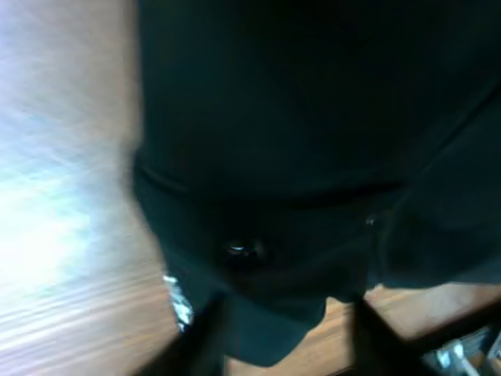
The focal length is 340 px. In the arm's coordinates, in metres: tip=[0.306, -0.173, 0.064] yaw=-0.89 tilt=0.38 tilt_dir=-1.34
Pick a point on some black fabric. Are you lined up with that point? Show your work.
Black fabric: at (364, 123)
Spot straight below the gripper: (234, 172)
Error right in the picture ≈ 0.062 m
Error up in the picture ≈ 0.016 m
Picture right, in the arm's axes = (cos(yaw), sin(yaw)) = (cos(-0.89), sin(-0.89)) = (0.629, -0.777)
Picture up, in the arm's axes = (-sin(yaw), cos(yaw)) = (0.777, 0.629)
Move = error right * picture right + error up * picture up = 0.062 * (0.629, -0.777) + 0.016 * (0.777, 0.629) = (0.051, -0.038) m
New position = tip + move = (0.306, -0.173) + (0.051, -0.038) = (0.357, -0.211) m
Length of the move = sqrt(0.051^2 + (-0.038)^2) = 0.064 m
Lined up (within 0.02 m)? 0.064 >= 0.02, so no
